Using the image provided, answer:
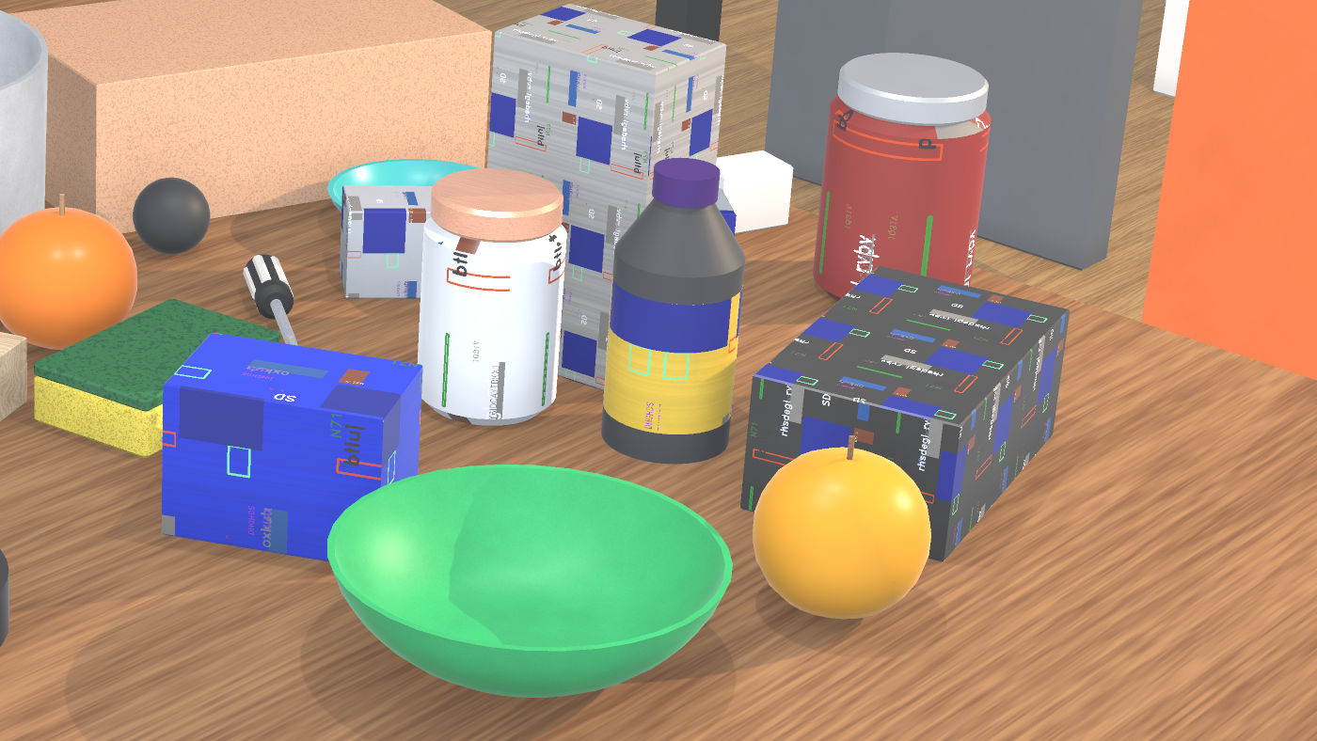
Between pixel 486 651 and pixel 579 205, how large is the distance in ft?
1.168

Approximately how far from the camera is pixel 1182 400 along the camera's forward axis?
4.989 feet

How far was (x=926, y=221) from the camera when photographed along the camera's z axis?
1.567 m

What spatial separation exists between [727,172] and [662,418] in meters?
0.303

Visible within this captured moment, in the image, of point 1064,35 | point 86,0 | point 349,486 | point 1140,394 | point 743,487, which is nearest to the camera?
point 349,486

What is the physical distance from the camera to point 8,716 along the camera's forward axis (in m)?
1.160

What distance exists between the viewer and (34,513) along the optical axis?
131.5 centimetres

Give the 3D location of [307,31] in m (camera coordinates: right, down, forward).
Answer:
(-0.193, -0.186, 1.683)

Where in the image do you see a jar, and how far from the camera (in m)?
(491, 296), 1.399 m

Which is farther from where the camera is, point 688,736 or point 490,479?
point 490,479

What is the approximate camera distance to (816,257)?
1.613 meters

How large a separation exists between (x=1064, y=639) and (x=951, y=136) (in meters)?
0.358

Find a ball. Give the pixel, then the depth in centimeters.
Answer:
(171, 215), 157.3 centimeters

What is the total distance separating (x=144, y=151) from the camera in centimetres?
160.6

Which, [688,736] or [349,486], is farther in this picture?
[349,486]

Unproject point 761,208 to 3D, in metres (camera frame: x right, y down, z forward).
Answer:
(0.057, -0.089, 1.687)

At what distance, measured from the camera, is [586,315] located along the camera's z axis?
1469 mm

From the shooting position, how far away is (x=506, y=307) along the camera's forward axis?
140.3cm

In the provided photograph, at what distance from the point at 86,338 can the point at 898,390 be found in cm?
39.5
